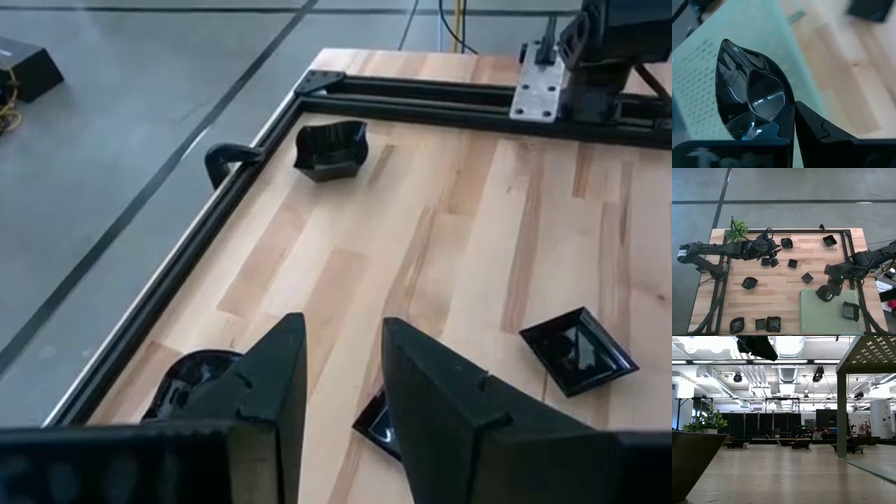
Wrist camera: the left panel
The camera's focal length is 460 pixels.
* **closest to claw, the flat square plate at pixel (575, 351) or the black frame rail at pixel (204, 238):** The flat square plate
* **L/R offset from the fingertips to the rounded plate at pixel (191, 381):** 11.1 centimeters to the left
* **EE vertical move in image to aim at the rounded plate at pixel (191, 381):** Down
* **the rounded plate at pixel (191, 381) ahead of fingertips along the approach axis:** 23.6 centimeters
